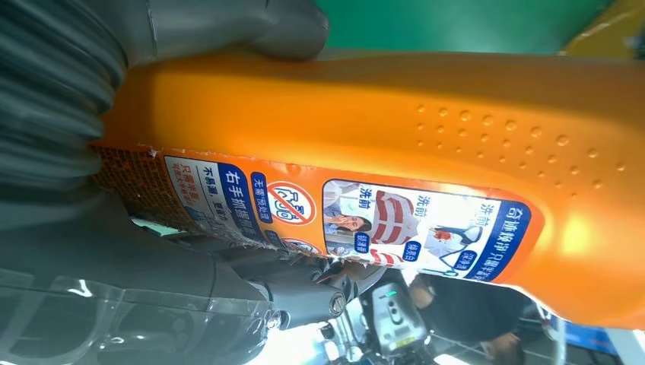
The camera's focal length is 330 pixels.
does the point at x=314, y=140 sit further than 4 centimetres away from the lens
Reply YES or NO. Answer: YES.
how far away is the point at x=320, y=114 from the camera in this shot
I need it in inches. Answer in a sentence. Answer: The camera is separated from the point at x=320, y=114 by 3.2 inches.
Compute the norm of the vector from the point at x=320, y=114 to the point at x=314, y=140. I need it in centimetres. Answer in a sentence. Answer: The distance separating the point at x=320, y=114 and the point at x=314, y=140 is roughly 0.7 centimetres.
